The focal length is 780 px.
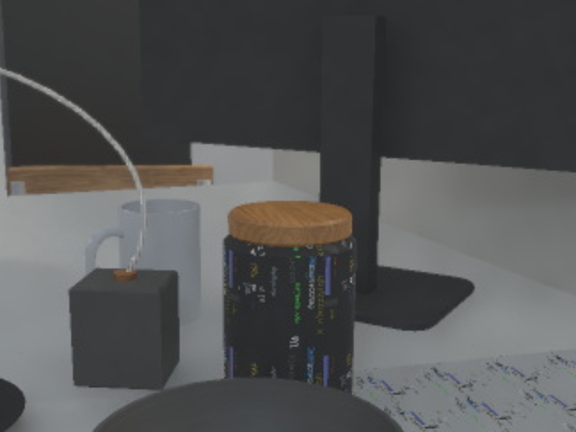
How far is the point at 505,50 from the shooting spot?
699 millimetres

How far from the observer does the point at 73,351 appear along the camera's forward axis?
57.3 centimetres

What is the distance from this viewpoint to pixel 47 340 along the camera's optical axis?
0.68 m

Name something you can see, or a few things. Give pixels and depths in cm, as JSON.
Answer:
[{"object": "jar", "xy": [290, 292], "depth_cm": 47.8}]

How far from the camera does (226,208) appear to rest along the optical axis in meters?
1.27

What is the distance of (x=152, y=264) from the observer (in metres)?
0.69

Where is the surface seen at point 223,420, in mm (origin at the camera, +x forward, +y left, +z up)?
(453, 38, -119)

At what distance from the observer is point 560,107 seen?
68.3 cm

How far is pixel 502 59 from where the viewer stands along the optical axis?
0.70 m

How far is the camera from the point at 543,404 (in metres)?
0.56
